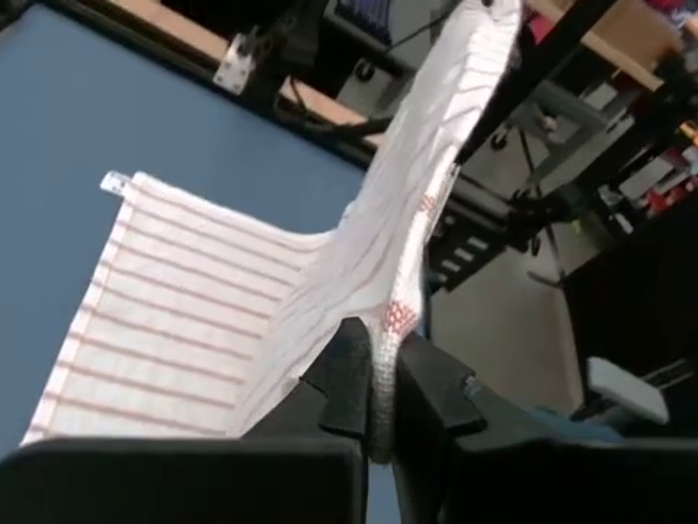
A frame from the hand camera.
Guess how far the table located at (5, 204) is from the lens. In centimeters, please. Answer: It's about 53.4cm away.
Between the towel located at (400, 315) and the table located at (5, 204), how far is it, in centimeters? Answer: roughly 61.2cm
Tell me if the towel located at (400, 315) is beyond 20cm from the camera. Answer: no
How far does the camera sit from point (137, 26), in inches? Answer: 33.7in, roughly.
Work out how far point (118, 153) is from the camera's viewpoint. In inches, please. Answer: About 26.4in from the camera.
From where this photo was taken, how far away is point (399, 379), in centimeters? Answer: Around 8.2cm.
